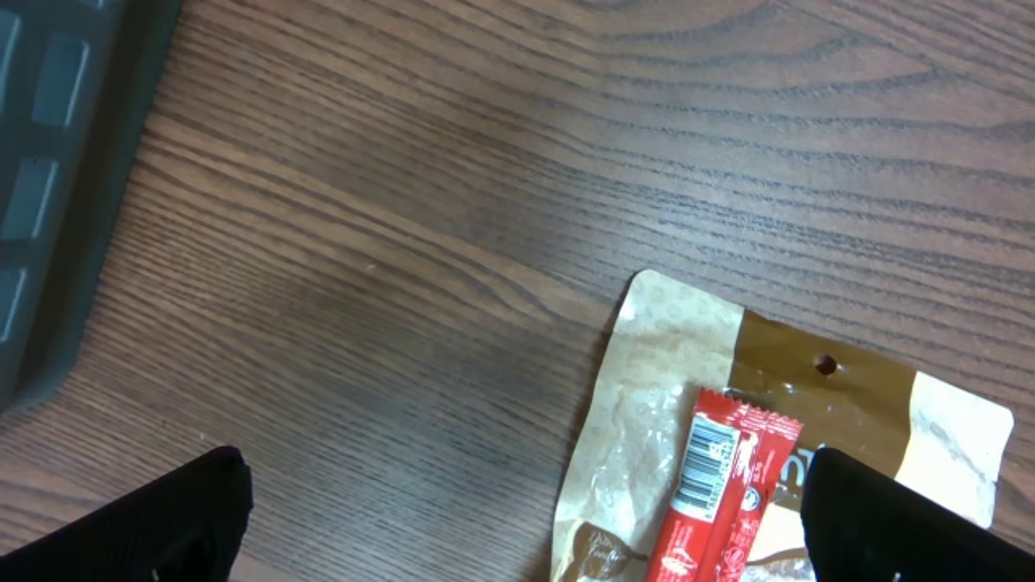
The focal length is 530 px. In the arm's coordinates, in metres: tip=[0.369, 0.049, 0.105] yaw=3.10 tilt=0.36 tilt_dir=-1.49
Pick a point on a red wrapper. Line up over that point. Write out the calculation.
Red wrapper: pixel (741, 438)
Where the gripper would land: (530, 352)
Gap right in the image ≈ 0.070 m
Gap up in the image ≈ -0.020 m
Image right, in the arm's axes = (cos(yaw), sin(yaw)) = (cos(3.10), sin(3.10)) = (-0.999, 0.042)
Image up, in the arm's axes = (-sin(yaw), cos(yaw)) = (-0.042, -0.999)
Move = gap right · image right + gap up · image up = 0.070 · (-0.999, 0.042) + (-0.020) · (-0.042, -0.999) = (-0.069, 0.023) m
Goal = tip + move = (0.369, 0.049) + (-0.069, 0.023) = (0.300, 0.072) m
Length of the move = √((-0.069)² + 0.023²) = 0.073 m
Lined up before the move (within 0.02 m)? 0.073 ≥ 0.02, so no
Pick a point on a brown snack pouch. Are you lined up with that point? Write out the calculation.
Brown snack pouch: pixel (925, 430)
Where the gripper would land: (530, 352)
Gap right in the image ≈ 0.145 m
Gap up in the image ≈ -0.024 m
Image right, in the arm's axes = (cos(yaw), sin(yaw)) = (cos(3.10), sin(3.10)) = (-0.999, 0.042)
Image up, in the arm's axes = (-sin(yaw), cos(yaw)) = (-0.042, -0.999)
Move = gap right · image right + gap up · image up = 0.145 · (-0.999, 0.042) + (-0.024) · (-0.042, -0.999) = (-0.144, 0.030) m
Goal = tip + move = (0.369, 0.049) + (-0.144, 0.030) = (0.225, 0.079) m
Length of the move = √((-0.144)² + 0.030²) = 0.147 m
Lined up (within 0.02 m)? 0.147 ≥ 0.02, so no
